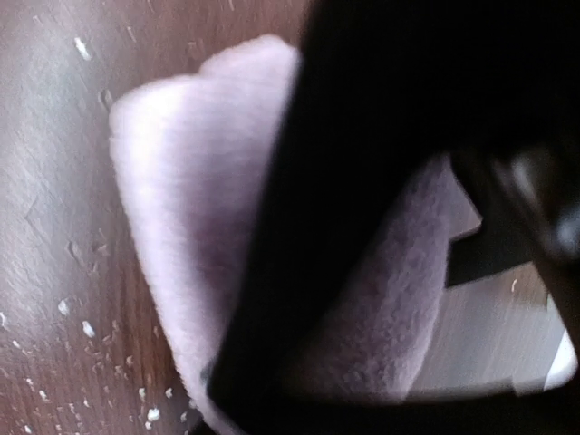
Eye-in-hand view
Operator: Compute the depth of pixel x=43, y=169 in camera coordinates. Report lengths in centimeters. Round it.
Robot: about 6 centimeters
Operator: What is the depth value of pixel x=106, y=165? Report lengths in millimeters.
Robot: about 71 millimeters
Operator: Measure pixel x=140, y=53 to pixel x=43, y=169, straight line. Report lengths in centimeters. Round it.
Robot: about 4 centimeters
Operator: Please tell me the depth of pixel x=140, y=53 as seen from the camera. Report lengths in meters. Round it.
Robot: about 0.07 meters
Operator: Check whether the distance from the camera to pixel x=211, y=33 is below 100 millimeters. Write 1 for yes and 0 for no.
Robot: 1
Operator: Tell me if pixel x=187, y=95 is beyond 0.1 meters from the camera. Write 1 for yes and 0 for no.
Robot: 0
